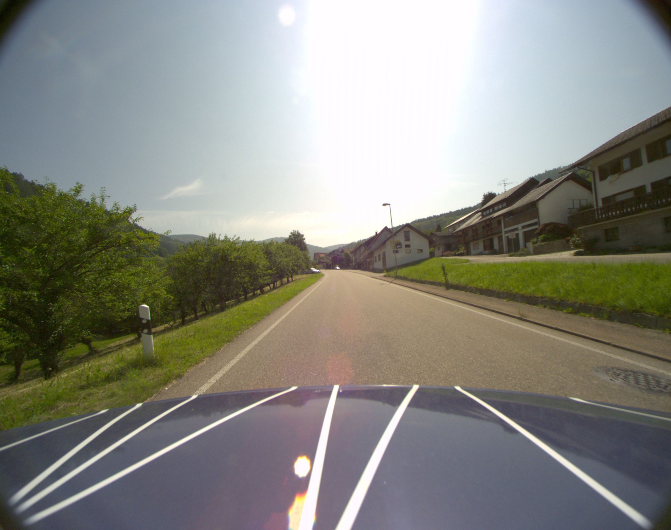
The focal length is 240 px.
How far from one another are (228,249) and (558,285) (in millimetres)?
16369

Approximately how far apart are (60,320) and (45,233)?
300 centimetres

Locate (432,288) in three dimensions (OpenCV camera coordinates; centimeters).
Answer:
(591, 132, 1456)

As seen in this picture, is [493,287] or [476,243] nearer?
[493,287]

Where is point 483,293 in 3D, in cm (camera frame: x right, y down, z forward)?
(635, 112, 1021)

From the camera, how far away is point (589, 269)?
7993 mm

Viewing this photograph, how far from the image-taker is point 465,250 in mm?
50011

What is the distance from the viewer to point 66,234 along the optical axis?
572cm

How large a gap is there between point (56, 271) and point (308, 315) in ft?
22.6

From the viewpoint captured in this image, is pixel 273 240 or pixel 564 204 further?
pixel 564 204

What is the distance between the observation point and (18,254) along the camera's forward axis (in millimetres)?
5407

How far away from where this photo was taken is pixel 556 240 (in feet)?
85.3

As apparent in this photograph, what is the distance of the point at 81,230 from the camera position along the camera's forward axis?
6.54 m

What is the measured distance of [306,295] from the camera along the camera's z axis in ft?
46.0

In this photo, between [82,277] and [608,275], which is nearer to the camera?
[82,277]

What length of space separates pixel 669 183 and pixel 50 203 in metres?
30.7

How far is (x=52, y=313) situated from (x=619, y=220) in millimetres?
30071

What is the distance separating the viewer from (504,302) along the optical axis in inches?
345

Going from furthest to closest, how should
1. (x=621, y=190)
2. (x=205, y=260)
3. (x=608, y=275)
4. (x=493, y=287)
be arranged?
(x=621, y=190)
(x=205, y=260)
(x=493, y=287)
(x=608, y=275)

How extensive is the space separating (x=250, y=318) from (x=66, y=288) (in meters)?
4.32

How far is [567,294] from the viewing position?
269 inches

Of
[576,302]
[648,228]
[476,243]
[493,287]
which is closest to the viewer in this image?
[576,302]

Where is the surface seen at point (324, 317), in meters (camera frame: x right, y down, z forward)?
(-0.41, 1.66, 7.88)
